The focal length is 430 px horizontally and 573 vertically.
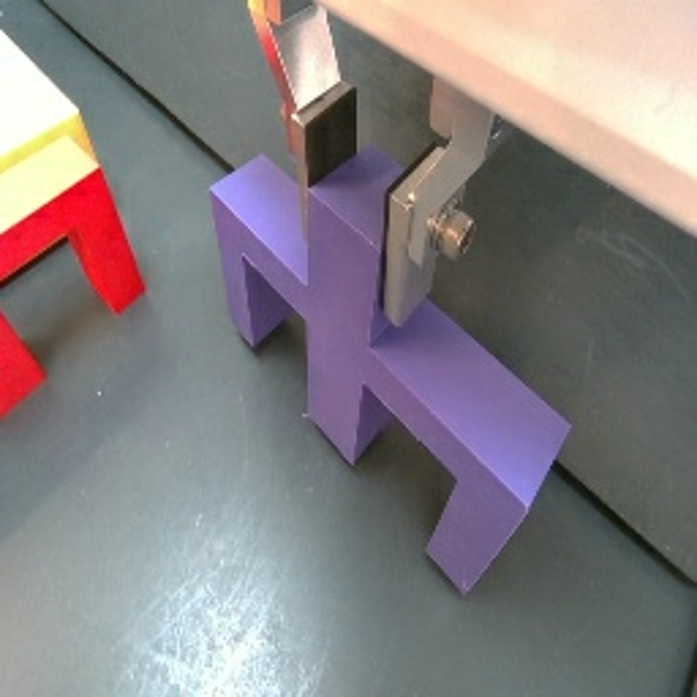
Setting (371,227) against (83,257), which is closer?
(371,227)

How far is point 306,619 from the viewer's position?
178 millimetres

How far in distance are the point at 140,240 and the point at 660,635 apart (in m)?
0.318

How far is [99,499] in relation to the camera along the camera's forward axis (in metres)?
0.198

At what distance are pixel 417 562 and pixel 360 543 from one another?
0.026 m

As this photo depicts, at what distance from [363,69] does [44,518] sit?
0.239 m

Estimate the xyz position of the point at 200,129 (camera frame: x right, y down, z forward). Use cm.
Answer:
(-10.3, -12.0, 31.0)

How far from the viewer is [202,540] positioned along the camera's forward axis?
0.627ft

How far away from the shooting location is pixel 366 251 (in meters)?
0.128

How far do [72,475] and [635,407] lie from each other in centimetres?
26.4

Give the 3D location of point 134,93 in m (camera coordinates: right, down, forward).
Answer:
(-0.172, -0.159, 0.352)

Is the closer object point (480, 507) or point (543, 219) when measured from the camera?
point (480, 507)

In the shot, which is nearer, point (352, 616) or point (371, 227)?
point (371, 227)

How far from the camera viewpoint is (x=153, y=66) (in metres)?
0.331

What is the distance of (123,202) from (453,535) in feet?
0.869

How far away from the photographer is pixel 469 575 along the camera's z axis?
0.544 ft

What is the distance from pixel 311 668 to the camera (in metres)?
0.170

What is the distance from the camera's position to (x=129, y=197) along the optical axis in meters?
0.294

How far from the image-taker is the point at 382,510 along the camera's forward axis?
201 mm

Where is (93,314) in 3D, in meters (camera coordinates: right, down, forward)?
(-0.144, -0.015, 0.246)

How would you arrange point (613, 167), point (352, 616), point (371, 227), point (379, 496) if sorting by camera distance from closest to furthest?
point (613, 167) → point (371, 227) → point (352, 616) → point (379, 496)

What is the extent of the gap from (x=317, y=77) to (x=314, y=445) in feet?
0.429

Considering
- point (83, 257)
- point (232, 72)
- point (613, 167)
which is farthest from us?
point (232, 72)
